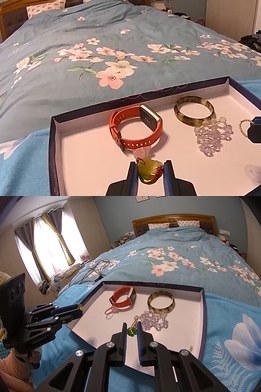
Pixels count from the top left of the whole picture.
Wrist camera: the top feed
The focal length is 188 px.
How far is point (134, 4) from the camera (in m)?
1.844
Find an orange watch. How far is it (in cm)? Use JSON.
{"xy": [136, 127], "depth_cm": 25.7}
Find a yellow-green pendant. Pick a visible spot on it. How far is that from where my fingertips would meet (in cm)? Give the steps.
Where the fingertips would meet: at (149, 167), depth ≈ 13.1 cm
Yellow-green pendant: at (150, 171), depth ≈ 12.3 cm
Forward = object depth − fingertip depth = 12.3 − 13.1 = -0.8 cm
Right of the fingertips ≈ 0.1 cm
Down from the fingertips ≈ 0.0 cm
Total distance = √(forward² + right² + down²) = √((-0.8)² + 0.1² + 0.0²) = 0.8 cm
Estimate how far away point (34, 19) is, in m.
1.361
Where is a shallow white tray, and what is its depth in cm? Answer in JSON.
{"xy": [86, 166], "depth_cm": 20.6}
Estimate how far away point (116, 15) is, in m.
1.410
